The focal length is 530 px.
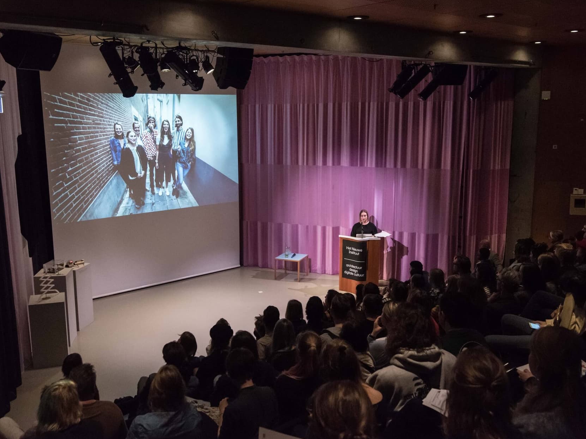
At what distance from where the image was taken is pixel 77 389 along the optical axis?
2830 mm

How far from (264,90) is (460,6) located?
16.0ft

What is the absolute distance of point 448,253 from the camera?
8.24m

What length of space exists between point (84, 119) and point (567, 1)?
19.2 feet

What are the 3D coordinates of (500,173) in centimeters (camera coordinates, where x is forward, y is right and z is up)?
(816, 312, 70)

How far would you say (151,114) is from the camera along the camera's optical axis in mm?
7976

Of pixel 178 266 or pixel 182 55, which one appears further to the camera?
pixel 178 266

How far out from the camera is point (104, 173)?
7.55 meters

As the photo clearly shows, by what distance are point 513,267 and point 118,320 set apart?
4852 mm

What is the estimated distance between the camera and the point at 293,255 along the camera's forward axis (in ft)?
29.4

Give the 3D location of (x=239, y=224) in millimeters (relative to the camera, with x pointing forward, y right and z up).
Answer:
(9709, -972, -87)

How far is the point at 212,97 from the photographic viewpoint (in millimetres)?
8797

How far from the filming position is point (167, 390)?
8.46 feet

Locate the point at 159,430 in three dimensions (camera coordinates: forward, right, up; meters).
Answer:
(2.53, -0.64, -1.00)

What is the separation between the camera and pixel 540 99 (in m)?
7.85

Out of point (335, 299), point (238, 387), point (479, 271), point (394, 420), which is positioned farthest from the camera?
point (479, 271)

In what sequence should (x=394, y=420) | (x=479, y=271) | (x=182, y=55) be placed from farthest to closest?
(x=182, y=55), (x=479, y=271), (x=394, y=420)

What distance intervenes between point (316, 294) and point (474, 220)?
2.65 metres

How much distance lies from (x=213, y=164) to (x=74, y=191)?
2.47 m

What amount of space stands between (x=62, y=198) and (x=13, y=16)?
4009 millimetres

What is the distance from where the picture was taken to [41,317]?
560cm

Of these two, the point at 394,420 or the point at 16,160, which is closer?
the point at 394,420

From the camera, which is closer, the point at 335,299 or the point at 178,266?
the point at 335,299
